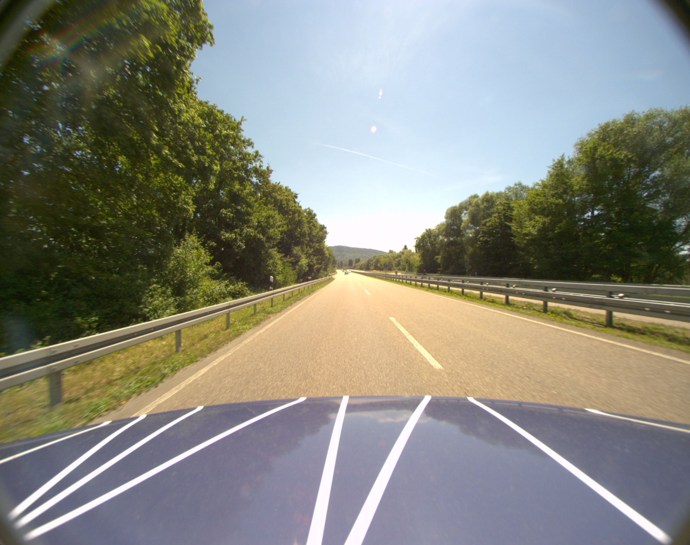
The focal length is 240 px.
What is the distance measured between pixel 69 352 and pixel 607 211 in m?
33.7

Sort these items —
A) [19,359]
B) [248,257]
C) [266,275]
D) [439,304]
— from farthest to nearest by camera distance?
[266,275] > [248,257] > [439,304] > [19,359]

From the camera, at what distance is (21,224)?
16.9 feet

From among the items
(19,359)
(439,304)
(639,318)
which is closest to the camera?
(19,359)

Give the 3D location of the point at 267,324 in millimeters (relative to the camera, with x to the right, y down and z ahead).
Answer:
(-2571, 1612, 7872)

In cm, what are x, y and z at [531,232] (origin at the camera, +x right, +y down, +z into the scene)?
(2024, -467, 2649)

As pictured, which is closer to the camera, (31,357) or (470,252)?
(31,357)

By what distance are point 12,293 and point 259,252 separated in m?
10.8

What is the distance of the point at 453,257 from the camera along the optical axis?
53.7 m

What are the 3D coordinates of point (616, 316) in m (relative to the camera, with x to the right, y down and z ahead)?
(6.36, 0.96, 5.71)

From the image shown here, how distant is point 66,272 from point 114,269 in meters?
1.31

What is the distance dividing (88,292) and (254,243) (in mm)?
9527

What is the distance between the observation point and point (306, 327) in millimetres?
7381

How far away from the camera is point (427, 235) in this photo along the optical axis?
231ft

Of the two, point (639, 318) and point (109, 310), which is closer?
point (639, 318)

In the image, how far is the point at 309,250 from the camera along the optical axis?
33487mm

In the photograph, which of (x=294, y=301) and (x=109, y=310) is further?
(x=294, y=301)

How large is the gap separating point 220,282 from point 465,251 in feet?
166

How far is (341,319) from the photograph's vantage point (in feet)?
27.8

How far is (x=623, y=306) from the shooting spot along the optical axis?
20.0 feet

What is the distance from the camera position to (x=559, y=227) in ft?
80.2

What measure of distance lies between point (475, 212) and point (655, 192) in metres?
21.7

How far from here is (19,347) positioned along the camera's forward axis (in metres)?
4.44
